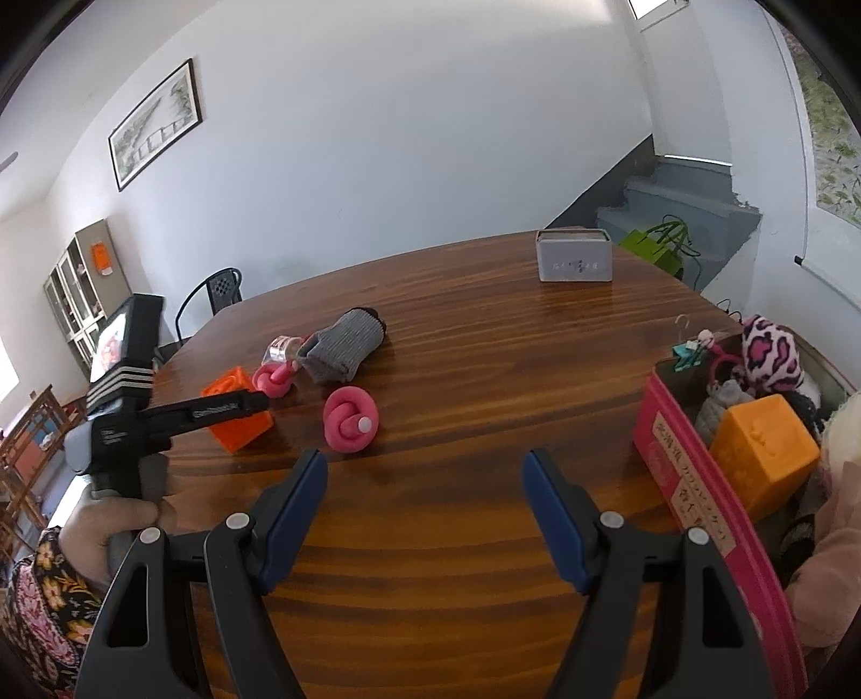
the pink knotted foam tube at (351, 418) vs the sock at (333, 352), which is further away The sock.
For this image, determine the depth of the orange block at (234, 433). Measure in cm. 26.2 centimeters.
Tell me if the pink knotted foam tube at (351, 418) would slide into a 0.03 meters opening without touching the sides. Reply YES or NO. NO.
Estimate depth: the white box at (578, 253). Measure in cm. 39.0 centimeters.
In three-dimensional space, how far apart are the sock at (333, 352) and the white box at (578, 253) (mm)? 336 millimeters.
